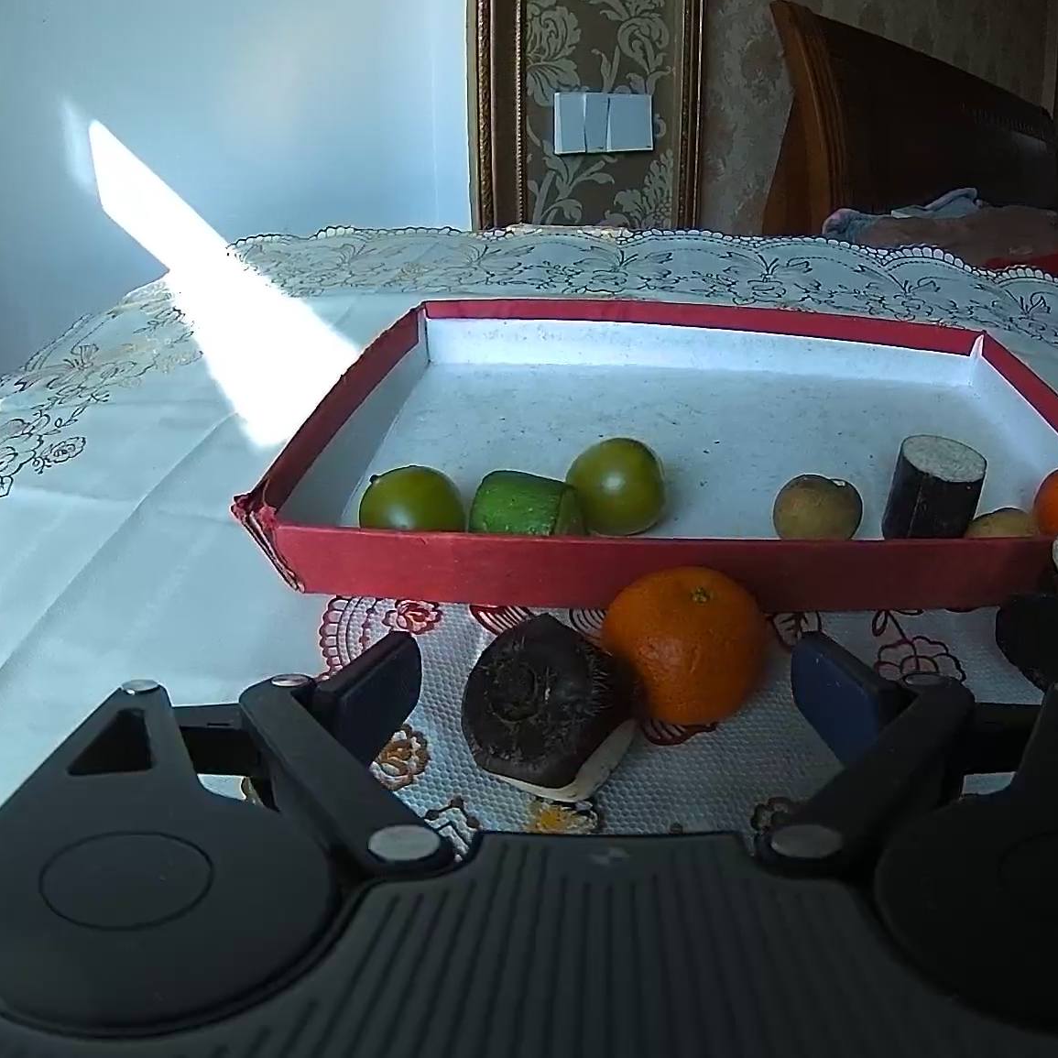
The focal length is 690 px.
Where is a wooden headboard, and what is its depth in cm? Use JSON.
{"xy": [887, 125], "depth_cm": 121.3}
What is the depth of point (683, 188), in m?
1.043
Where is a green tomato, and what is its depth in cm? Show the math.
Pixel: (409, 497)
Opposite edges: (362, 498), (460, 498)
Apparent size = 460 − 362 = 98 px
True size ≈ 3.1 cm
Distance from the camera = focal length × true size / apparent size = 690 × 3.1 / 98 = 21.8 cm
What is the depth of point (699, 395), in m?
0.329
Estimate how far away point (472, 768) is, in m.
0.159
